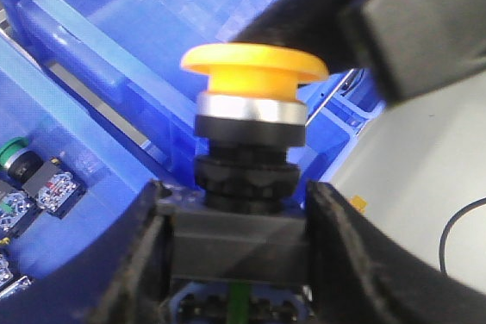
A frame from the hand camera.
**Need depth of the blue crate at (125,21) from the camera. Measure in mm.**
approximately 498 millimeters

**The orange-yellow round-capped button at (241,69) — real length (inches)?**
approximately 1.6 inches

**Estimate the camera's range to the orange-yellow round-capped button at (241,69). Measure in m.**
approximately 0.107 meters

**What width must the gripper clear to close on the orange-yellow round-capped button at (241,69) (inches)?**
approximately 0.5 inches

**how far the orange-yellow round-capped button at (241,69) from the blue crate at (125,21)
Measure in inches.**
approximately 16.7 inches

